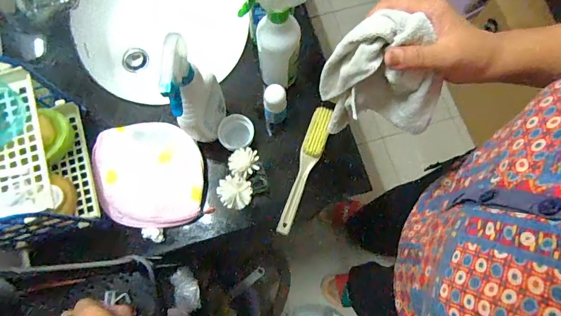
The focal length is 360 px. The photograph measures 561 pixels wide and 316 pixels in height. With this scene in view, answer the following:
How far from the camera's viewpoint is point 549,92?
283mm

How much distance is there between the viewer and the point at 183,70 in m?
0.418

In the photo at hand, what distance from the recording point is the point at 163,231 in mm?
585

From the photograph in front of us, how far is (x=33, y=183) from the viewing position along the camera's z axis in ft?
1.523

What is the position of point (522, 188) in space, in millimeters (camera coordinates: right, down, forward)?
(172, 22, 253)

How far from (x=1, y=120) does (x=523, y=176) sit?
0.602 meters

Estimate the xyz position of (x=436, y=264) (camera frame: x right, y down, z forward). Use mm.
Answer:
(134, 91, 305)

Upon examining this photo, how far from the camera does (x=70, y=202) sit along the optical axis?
56.5cm

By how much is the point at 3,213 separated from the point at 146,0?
22.62 inches

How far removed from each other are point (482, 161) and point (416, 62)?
111mm

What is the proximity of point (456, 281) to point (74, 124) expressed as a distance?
2.045 ft

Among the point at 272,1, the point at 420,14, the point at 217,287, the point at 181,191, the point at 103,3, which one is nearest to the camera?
the point at 420,14

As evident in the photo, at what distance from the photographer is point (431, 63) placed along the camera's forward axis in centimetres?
31.2

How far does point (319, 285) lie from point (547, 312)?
1.131m

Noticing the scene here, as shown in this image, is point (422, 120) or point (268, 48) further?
point (268, 48)

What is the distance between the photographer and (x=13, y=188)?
18.11 inches

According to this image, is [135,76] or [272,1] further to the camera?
[135,76]

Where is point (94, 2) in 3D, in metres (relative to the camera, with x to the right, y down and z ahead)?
(-0.410, -0.342, 0.786)

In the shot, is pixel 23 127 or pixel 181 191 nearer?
pixel 23 127

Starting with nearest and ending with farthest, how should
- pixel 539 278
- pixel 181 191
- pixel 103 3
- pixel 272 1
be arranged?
pixel 539 278, pixel 272 1, pixel 181 191, pixel 103 3

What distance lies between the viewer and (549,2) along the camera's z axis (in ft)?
3.451

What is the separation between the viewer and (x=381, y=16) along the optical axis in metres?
0.308

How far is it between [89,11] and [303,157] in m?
0.587
